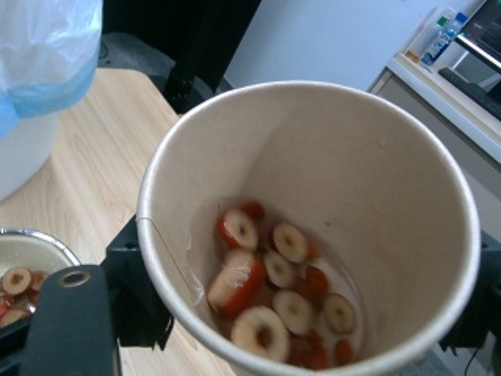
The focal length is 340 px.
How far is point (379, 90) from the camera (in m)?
1.387
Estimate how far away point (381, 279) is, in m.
0.104
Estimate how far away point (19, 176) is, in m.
0.359
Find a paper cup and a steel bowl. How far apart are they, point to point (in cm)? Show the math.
Paper cup: at (368, 180), depth ≈ 10.7 cm
Steel bowl: at (47, 242), depth ≈ 22.2 cm
Difference in the image plane ≈ 17.7 cm
Depth difference = 22.2 − 10.7 = 11.5 cm
Total distance = √(difference in the image plane² + depth difference²) = √(17.7² + 11.5²) = 21.1 cm
